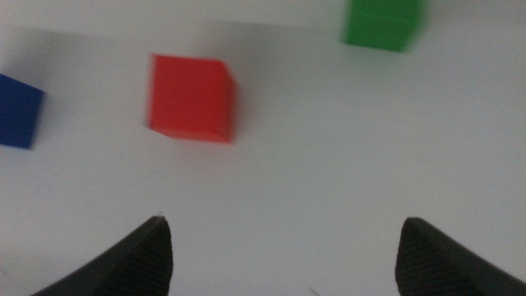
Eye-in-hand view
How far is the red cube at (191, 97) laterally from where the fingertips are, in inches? The arm's lateral step to align the jaws with the red cube at (191, 97) is 2.1 inches to the left.
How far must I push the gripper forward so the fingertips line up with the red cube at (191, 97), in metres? In the pointing direction, the distance still to close between the jaws and the red cube at (191, 97) is 0.137 metres.
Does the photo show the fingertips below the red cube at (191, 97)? Yes.
